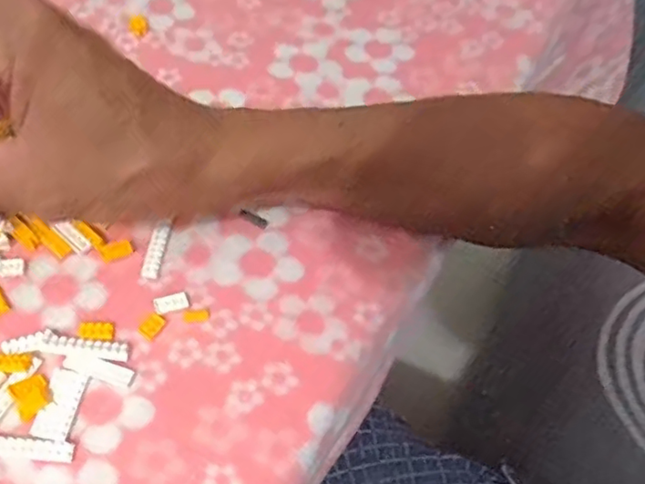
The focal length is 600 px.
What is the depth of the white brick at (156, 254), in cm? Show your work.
Edge pixels: (164, 222), (147, 280)
True span ~ 3.1 cm
Apparent span = sqrt((164 - 147)**2 + (280 - 222)**2) = 60 px
Depth = focal length * true span / apparent span = 600 * 3.1 / 60 = 31.0 cm
